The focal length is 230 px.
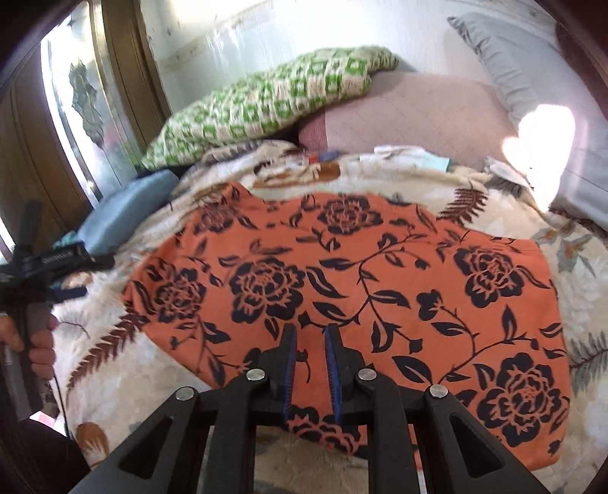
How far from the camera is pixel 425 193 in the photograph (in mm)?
328

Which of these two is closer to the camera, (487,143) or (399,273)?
(399,273)

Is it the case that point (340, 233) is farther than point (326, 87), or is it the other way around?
point (326, 87)

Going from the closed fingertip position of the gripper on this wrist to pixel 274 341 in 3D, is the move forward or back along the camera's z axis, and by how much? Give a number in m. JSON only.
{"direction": "forward", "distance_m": 0.041}

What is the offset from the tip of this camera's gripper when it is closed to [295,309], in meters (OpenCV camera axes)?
(-0.011, -0.003, 0.056)

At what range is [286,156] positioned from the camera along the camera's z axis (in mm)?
482

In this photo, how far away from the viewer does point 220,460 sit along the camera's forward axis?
0.04m

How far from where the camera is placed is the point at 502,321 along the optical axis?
139 millimetres

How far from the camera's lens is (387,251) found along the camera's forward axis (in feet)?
0.69

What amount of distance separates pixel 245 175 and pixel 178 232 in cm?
23.5

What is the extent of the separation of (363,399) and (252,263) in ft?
0.58

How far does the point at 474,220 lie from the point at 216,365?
1.178ft

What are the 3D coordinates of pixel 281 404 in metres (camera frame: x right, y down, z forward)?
(-0.009, 0.046, 0.068)

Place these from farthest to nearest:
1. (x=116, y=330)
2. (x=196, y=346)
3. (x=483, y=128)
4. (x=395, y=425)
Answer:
(x=483, y=128)
(x=116, y=330)
(x=196, y=346)
(x=395, y=425)

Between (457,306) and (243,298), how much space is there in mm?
185

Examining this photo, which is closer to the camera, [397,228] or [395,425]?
[395,425]

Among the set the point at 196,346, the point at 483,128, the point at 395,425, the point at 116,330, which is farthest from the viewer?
the point at 483,128

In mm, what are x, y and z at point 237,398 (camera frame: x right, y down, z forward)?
(-23, 42, 65)

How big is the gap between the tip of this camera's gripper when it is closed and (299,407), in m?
0.06

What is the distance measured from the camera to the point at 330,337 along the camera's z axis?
4.15 inches

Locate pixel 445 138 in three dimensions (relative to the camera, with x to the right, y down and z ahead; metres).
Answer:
(0.272, -0.256, 0.353)

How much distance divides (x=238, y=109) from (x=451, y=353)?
0.57m

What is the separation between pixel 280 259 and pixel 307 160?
0.968 feet

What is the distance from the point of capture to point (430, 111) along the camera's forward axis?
0.34 m

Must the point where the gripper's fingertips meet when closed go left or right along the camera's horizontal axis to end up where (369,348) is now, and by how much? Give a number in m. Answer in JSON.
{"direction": "right", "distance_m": 0.043}

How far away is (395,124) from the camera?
38.9 centimetres

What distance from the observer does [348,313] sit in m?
0.18
